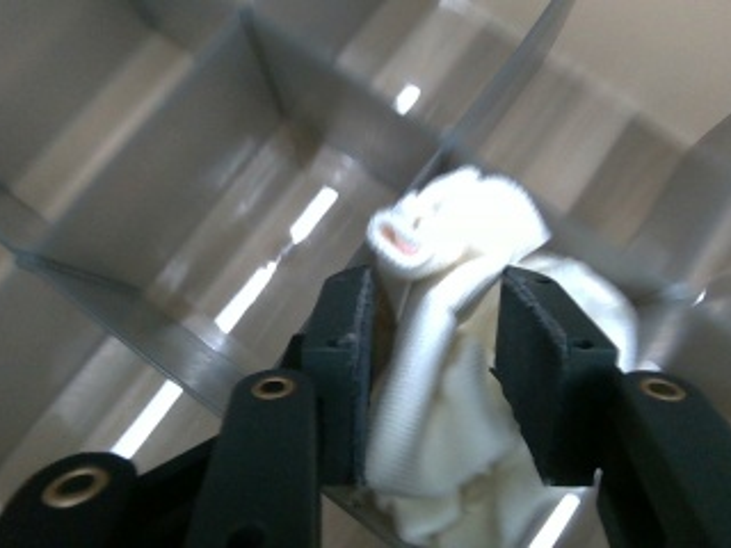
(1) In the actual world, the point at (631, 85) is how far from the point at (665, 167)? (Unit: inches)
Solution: 1.2 inches.
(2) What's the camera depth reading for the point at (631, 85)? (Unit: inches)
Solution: 6.1 inches.
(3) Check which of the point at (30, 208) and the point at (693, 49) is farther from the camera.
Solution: The point at (30, 208).
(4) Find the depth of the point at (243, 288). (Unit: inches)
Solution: 6.2 inches.
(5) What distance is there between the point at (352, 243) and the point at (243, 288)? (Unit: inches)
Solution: 1.5 inches.
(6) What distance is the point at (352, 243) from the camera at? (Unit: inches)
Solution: 6.2 inches.
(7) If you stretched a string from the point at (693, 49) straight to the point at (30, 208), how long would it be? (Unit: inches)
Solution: 8.1 inches.
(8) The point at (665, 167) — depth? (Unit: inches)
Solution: 6.2 inches.
